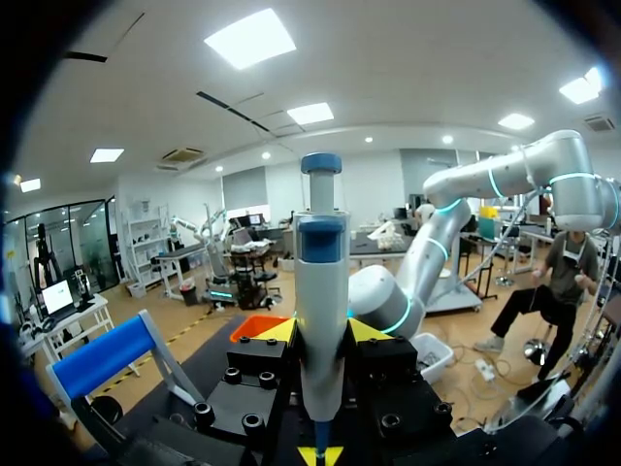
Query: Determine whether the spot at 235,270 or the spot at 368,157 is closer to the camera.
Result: the spot at 235,270
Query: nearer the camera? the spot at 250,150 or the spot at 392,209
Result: the spot at 250,150
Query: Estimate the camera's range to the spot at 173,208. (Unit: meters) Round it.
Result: 4.1 meters
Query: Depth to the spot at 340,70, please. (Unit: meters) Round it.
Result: 1.6 meters
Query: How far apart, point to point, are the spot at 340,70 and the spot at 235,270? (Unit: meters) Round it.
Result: 2.9 meters
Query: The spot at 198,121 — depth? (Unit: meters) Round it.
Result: 2.1 meters
